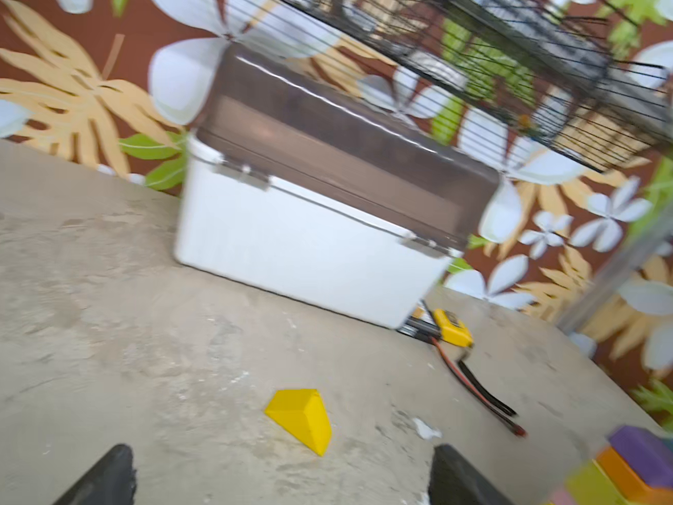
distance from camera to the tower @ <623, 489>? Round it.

~25 cm.

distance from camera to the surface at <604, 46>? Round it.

~60 cm.

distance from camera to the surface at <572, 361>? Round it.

~72 cm.

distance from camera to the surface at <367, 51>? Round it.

~52 cm.

